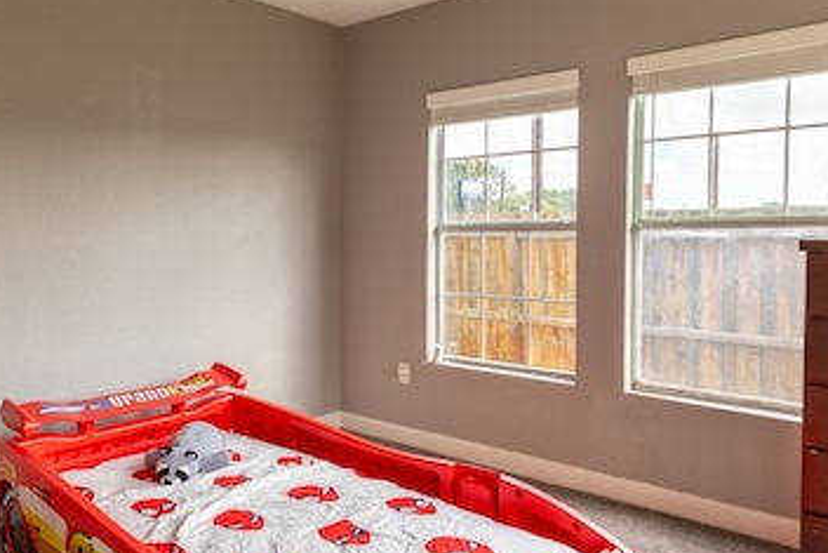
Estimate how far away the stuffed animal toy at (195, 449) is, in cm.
251.0
